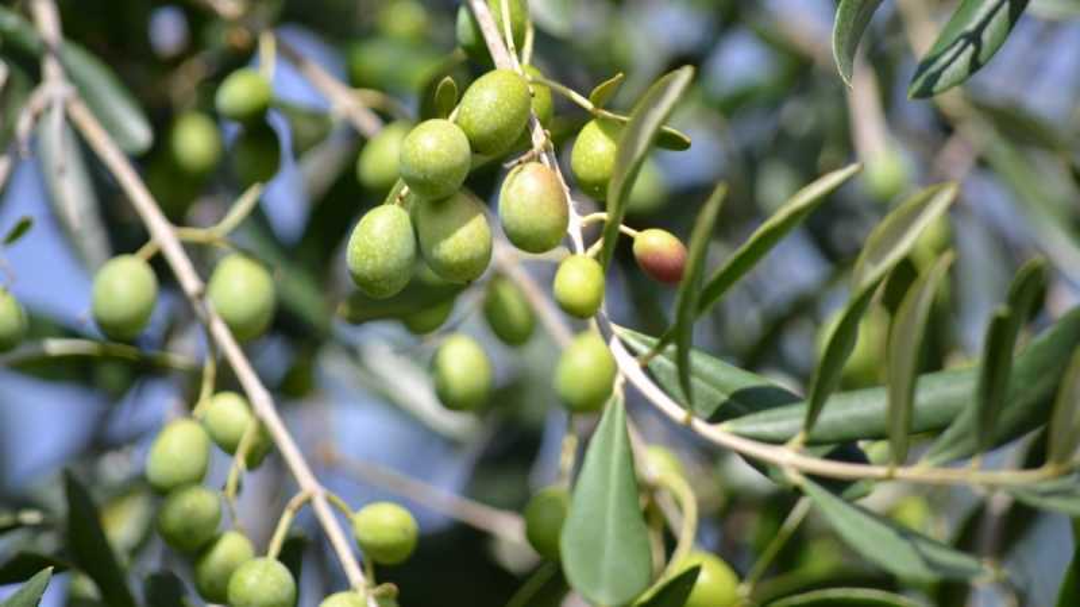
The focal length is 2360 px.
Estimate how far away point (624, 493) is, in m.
0.492
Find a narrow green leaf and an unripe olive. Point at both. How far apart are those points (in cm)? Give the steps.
Narrow green leaf: pixel (693, 286), depth ≈ 48.1 cm
Unripe olive: pixel (382, 251), depth ≈ 50.6 cm
Offset across the image ≈ 6.5 cm
Depth offset = 50.6 - 48.1 = 2.5 cm
Distance = sqrt(offset across the image^2 + depth offset^2) = sqrt(6.5^2 + 2.5^2) = 7.0 cm
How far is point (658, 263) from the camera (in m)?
0.505
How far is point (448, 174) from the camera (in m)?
0.491
